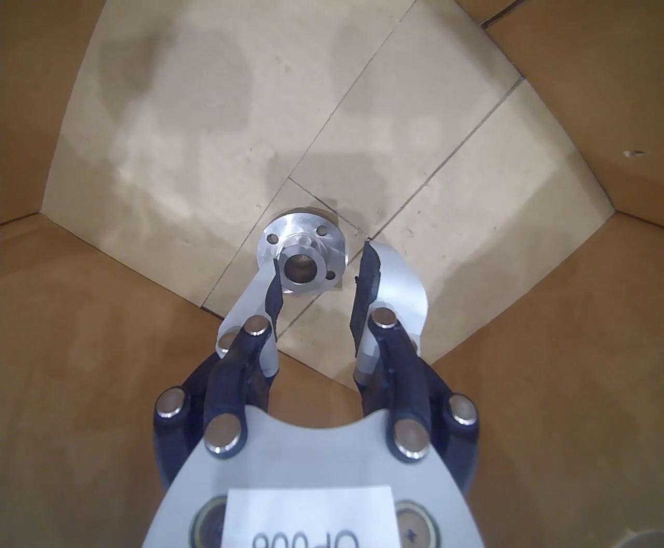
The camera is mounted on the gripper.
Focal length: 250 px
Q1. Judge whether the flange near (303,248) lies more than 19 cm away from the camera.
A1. no

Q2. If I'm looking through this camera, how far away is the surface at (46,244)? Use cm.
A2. Close to 13.6 cm.

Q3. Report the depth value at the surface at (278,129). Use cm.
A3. 13.0 cm, roughly.

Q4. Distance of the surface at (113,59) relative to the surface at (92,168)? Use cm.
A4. About 6.0 cm.

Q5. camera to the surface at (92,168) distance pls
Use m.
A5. 0.139 m, roughly.

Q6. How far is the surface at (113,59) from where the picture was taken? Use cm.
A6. The depth is 11.5 cm.

